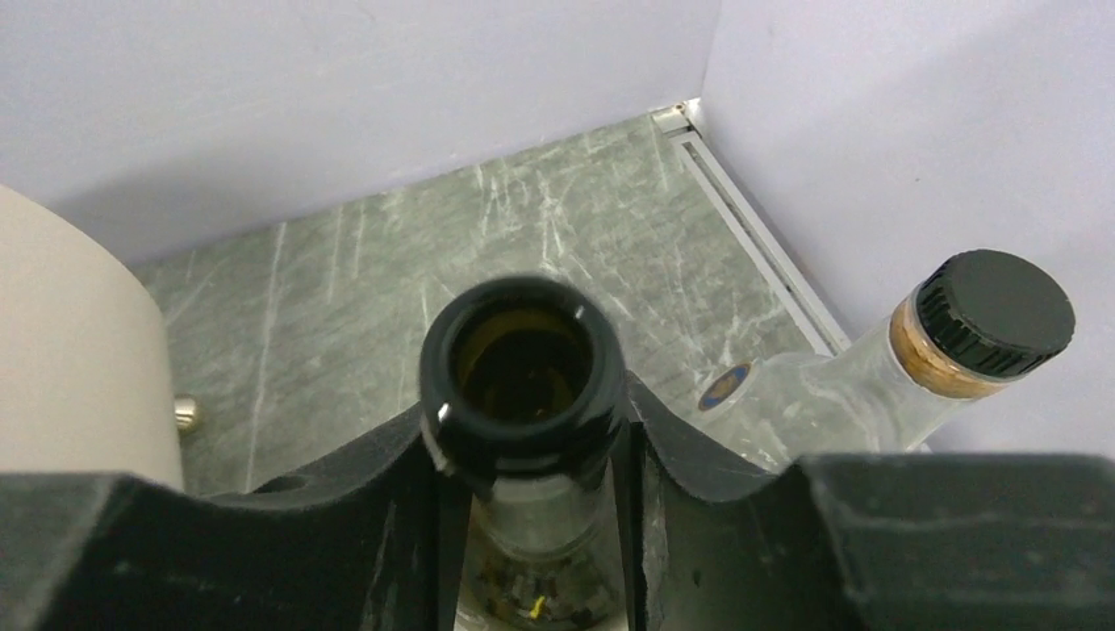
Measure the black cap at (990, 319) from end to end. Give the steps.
Real span: about 2.8 cm
Edge pixels: (952, 358), (1040, 269)
Span in pixels = sqrt((1040 - 952)^2 + (358 - 269)^2) = 125 px
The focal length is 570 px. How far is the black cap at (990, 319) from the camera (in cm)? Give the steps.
Distance = focal length * real span / span in pixels = 570 * 2.8 / 125 = 12.8 cm
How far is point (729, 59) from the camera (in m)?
0.469
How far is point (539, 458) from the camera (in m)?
0.082
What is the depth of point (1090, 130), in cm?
24.9
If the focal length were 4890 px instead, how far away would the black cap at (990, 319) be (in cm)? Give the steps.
Distance = focal length * real span / span in pixels = 4890 * 2.8 / 125 = 109.5 cm
